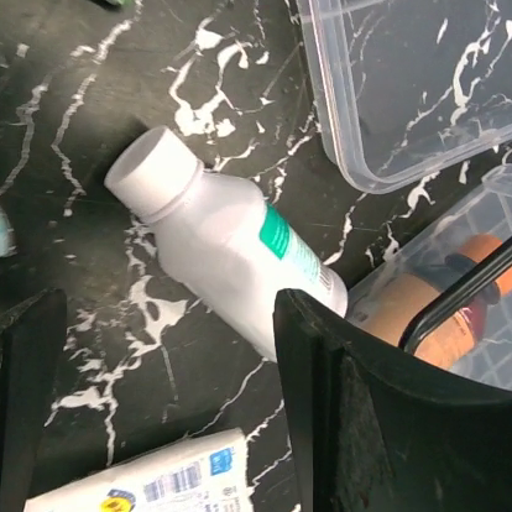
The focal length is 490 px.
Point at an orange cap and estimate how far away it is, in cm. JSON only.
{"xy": [482, 244], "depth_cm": 22.2}
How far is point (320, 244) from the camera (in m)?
0.225
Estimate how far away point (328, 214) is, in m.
0.221
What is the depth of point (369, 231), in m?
0.231
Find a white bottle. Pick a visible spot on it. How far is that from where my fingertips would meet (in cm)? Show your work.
Where the fingertips would meet: at (169, 297), depth ≈ 14.9 cm
White bottle: at (224, 243), depth ≈ 16.2 cm
Ahead = object depth − fingertip depth = 16.2 − 14.9 = 1.3 cm
Right of the fingertips ≈ 1.7 cm
Down from the fingertips ≈ -1.6 cm
Total distance = √(ahead² + right² + down²) = √(1.3² + 1.7² + (-1.6)²) = 2.7 cm
